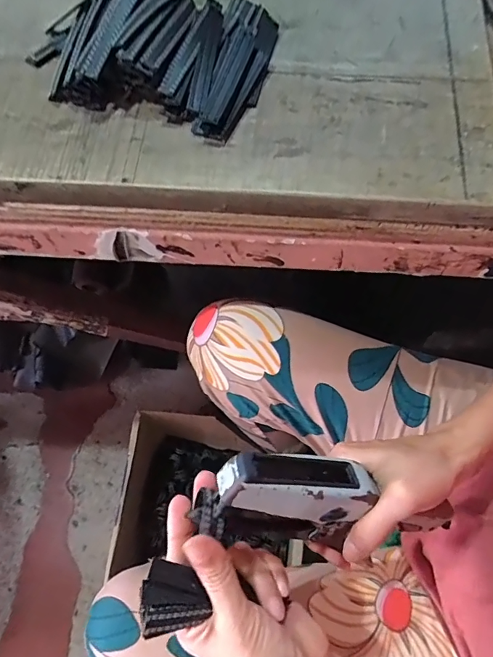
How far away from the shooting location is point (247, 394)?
0.449 metres

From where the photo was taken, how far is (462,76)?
37.2cm

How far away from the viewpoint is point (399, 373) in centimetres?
41.5

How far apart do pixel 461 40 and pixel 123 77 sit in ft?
0.953

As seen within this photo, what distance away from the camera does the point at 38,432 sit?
1116 millimetres

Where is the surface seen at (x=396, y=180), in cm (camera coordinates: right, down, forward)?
(11.3, -10.8, 32.6)

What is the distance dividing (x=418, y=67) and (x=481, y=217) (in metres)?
0.149

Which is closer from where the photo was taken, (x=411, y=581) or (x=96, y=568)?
(x=411, y=581)

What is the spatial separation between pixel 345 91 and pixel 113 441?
991 millimetres

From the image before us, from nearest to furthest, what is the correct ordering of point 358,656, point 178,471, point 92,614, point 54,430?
point 358,656 < point 92,614 < point 178,471 < point 54,430

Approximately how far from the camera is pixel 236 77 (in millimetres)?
365

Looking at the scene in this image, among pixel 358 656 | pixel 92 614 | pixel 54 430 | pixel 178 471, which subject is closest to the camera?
pixel 358 656

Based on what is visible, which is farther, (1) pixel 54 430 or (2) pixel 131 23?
(1) pixel 54 430

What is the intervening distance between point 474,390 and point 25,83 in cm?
47.8

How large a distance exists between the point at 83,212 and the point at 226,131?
5.07 inches

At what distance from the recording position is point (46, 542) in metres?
0.994

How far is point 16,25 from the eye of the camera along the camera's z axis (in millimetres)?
425

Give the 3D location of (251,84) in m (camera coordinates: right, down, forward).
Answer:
(0.006, -0.193, 0.371)

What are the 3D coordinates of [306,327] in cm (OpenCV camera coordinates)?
(6.2, 0.1, 43.8)

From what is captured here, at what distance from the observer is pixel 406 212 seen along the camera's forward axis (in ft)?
1.082

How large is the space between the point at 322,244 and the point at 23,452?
1.035 metres

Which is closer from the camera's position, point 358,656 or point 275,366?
point 358,656

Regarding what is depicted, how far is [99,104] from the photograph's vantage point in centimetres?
36.8
